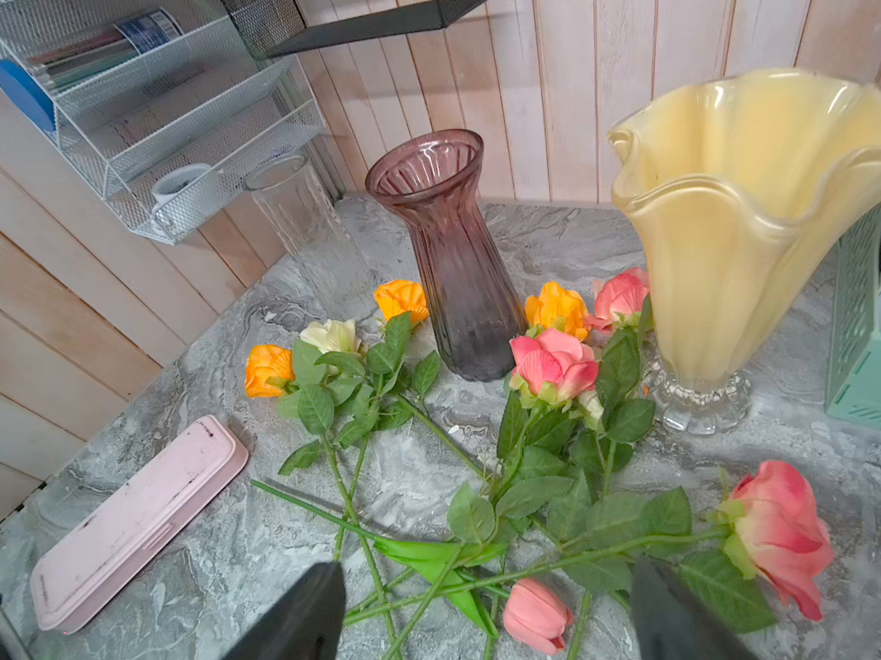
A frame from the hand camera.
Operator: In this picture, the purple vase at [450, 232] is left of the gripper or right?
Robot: Looks like left.
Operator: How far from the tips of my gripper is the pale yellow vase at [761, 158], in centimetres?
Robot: About 28.9 cm.
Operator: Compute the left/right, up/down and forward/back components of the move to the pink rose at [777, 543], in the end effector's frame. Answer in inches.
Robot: Move 7.0 in right, 5.0 in down and 4.6 in forward.
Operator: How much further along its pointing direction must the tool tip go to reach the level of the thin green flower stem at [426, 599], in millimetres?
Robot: Approx. 130 mm.
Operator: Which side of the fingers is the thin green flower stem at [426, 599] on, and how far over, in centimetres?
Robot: 4.9 cm left, more or less.
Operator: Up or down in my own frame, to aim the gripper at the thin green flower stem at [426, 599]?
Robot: It's down.
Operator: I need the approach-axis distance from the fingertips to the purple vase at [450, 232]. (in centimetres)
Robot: 27.7 cm forward.
